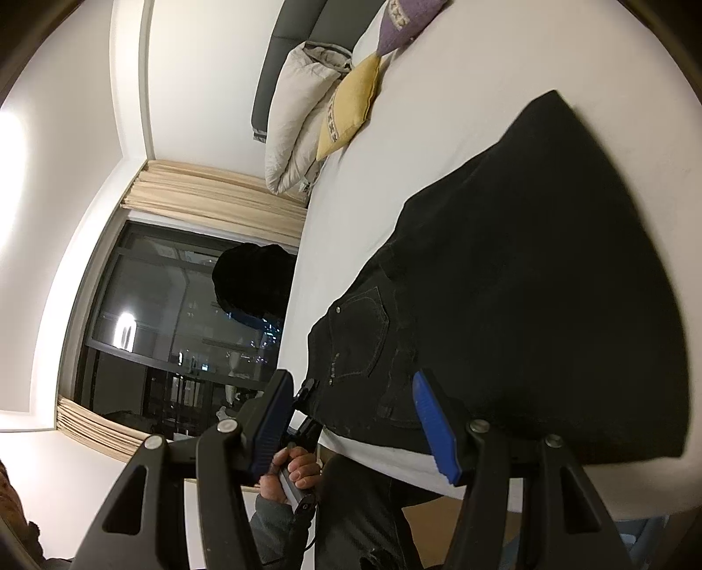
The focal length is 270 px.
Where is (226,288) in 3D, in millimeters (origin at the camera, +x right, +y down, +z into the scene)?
(-919, -116, 1866)

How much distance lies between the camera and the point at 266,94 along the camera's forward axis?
150.6cm

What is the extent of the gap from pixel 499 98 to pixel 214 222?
237.4cm

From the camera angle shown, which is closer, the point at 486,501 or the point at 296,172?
the point at 486,501

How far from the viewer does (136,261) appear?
197.8 cm

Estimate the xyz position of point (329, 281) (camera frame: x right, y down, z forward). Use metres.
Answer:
(-0.050, -0.057, 0.670)

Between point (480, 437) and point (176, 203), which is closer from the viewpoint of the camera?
point (480, 437)

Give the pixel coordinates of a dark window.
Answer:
(176, 328)

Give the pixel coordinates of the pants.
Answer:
[527, 285]

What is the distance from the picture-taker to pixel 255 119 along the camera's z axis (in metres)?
1.737

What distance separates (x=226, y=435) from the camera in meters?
0.073

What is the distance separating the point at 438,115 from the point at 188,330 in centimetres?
246.1

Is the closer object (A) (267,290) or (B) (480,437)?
(B) (480,437)

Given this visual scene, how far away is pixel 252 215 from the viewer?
2.228 meters

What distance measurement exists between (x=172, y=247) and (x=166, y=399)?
1.673 metres

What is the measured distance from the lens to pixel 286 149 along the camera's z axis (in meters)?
1.364

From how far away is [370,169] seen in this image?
0.574m

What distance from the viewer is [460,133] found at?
0.843ft

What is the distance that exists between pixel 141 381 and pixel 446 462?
3256 millimetres
